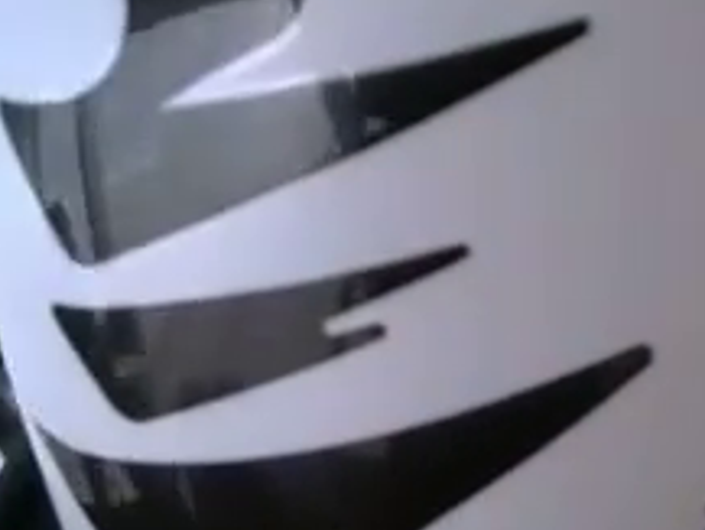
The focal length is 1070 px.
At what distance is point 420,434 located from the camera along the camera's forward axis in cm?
6.1

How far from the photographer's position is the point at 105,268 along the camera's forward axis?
0.063 m

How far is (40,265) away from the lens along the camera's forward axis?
6.7 cm

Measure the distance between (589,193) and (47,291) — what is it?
0.034 metres

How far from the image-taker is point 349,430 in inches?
2.42

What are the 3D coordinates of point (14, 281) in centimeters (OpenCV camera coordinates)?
(-2.2, 0.1, 7.0)

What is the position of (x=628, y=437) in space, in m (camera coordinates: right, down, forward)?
(0.016, 0.010, 0.061)

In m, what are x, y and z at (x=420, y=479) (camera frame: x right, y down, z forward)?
(0.004, 0.013, 0.062)

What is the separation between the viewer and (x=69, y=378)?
68 mm

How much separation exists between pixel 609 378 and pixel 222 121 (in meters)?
0.026

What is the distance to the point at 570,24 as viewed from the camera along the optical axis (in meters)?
0.055

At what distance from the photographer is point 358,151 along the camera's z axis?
0.057 m

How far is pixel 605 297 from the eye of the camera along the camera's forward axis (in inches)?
2.31

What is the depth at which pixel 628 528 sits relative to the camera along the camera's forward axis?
0.209 ft

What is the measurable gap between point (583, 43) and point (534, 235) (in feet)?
0.033
